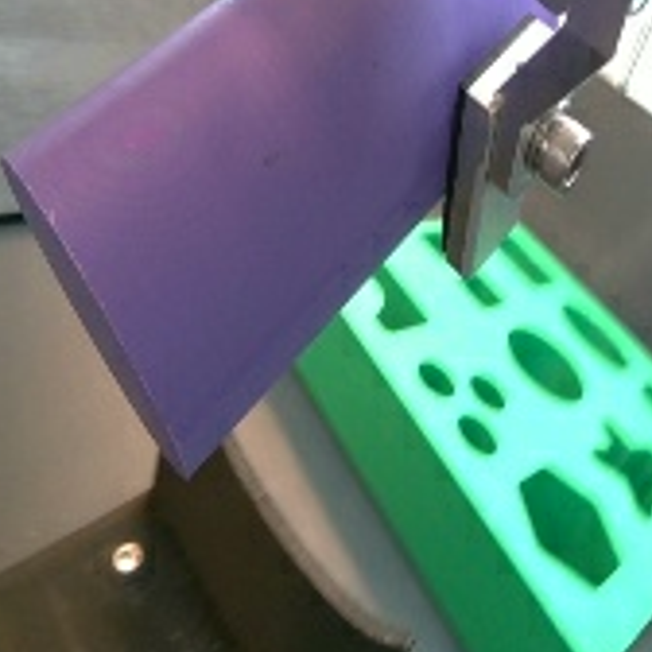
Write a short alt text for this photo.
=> A purple piece attached to a metal bracket hangs in front of a bright green block with cutouts of various shapes.
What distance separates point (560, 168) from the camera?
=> around 104 mm
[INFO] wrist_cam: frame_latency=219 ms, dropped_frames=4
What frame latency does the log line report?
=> 219 ms
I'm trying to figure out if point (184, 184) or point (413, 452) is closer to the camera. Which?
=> point (184, 184)
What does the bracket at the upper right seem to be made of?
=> Shiny metal
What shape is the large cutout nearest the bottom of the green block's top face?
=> It is a hexagon that looks stretched by the viewing angle.
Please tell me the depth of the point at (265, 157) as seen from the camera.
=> around 97 mm
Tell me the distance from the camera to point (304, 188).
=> around 100 mm
